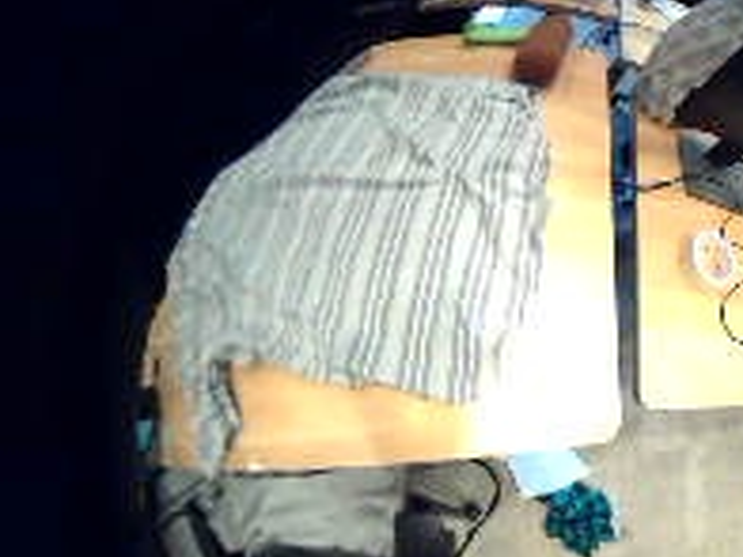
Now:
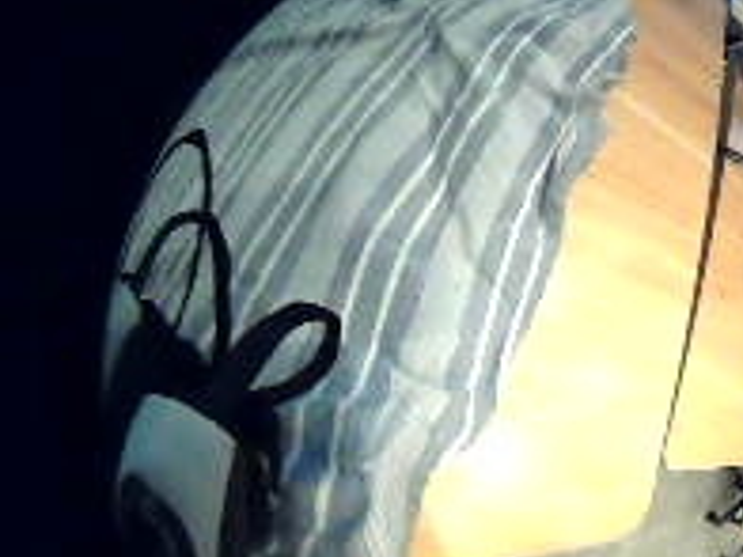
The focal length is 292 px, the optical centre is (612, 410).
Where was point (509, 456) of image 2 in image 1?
[526, 391]
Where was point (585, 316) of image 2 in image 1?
[551, 321]
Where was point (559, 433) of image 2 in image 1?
[549, 378]
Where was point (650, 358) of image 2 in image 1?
[595, 334]
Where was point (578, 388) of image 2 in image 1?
[554, 355]
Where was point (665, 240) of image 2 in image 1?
[589, 270]
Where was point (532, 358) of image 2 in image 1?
[529, 345]
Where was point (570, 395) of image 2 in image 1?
[551, 360]
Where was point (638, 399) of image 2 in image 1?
[593, 357]
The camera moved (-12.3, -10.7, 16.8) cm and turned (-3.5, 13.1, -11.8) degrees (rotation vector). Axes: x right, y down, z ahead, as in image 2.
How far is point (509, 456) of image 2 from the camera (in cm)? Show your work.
Match in image 1: (526, 391)
Lens distortion: small
With the camera's turn undone = (526, 391) rotated by (3.5, -13.1, 11.8) degrees = (455, 344)
Shift in y = 344 - 456 = -112 px
Pixels from centre = 344 - 410 = -66 px
Depth = (focal length × move down - pixels from centre × move ahead) / shift = (292 × (-10.7) - (-66) × 16.8) / (-112) = (-3124.4 - (-1108.8)) / (-112) = -2015.6 / (-112) = 18.0 cm
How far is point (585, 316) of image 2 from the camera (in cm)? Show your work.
Match in image 1: (551, 321)
Lens distortion: small
With the camera's turn undone = (551, 321) rotated by (3.5, -13.1, 11.8) degrees = (499, 275)
Shift in x = 499 - 585 = -86 px
Pixels from centre = 499 - 612 = -113 px
Depth = (focal length × move right - pixels from centre × move ahead) / shift = (292 × (-12.3) - (-113) × 16.8) / (-86) = (-3591.6 - (-1898.4)) / (-86) = -1693.2 / (-86) = 19.7 cm
